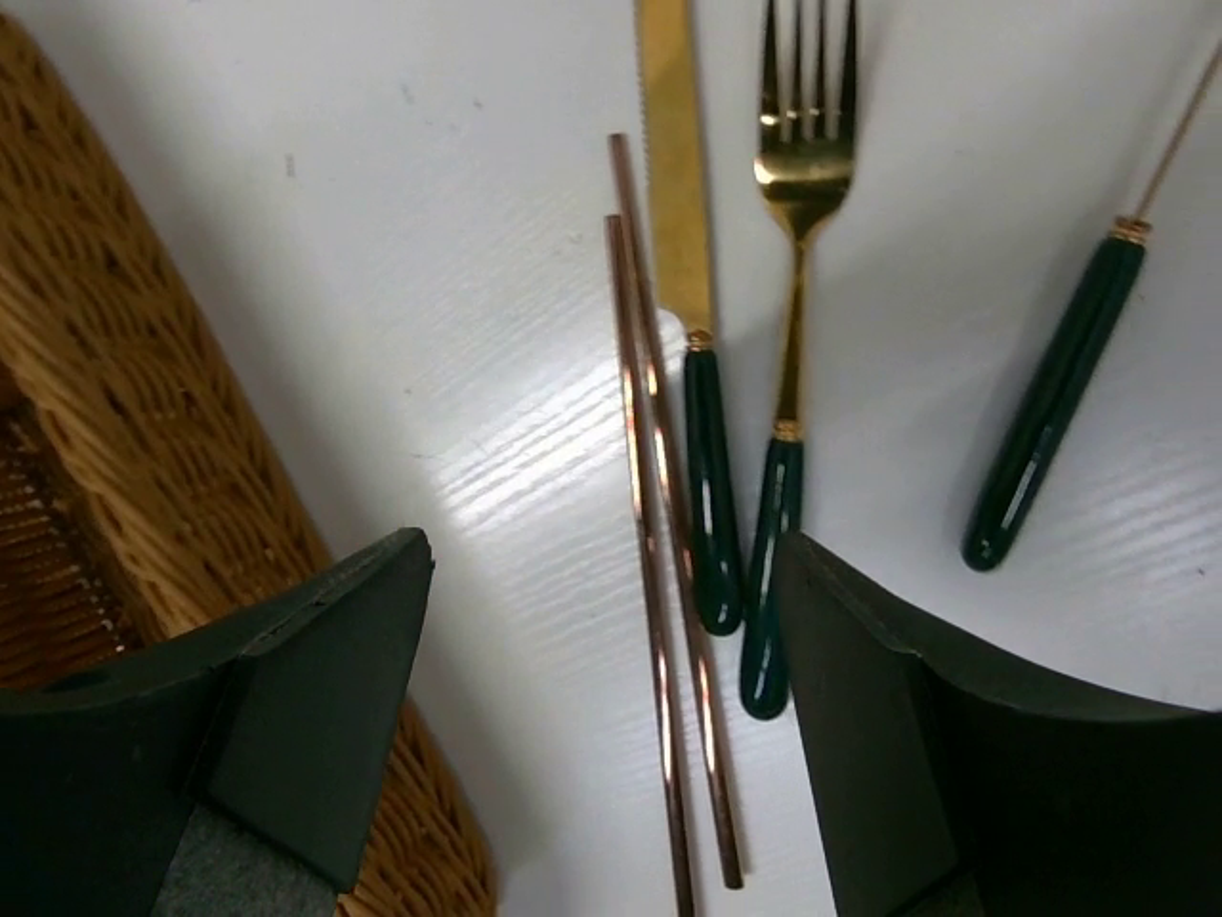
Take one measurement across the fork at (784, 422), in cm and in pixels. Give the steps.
True size ≈ 17.3 cm
Endpoints: (763, 719), (810, 73)
Size in pixels = sqrt((810 - 763)^2 + (719 - 73)^2) = 648 px
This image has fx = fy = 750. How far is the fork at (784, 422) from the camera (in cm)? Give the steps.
Depth = focal length * true size / size in pixels = 750 * 17.3 / 648 = 20.0 cm
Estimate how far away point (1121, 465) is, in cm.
18.1
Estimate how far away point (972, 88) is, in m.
0.173
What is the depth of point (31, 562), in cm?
26.3
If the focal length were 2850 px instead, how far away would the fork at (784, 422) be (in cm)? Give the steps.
Depth = focal length * true size / size in pixels = 2850 * 17.3 / 648 = 76.1 cm
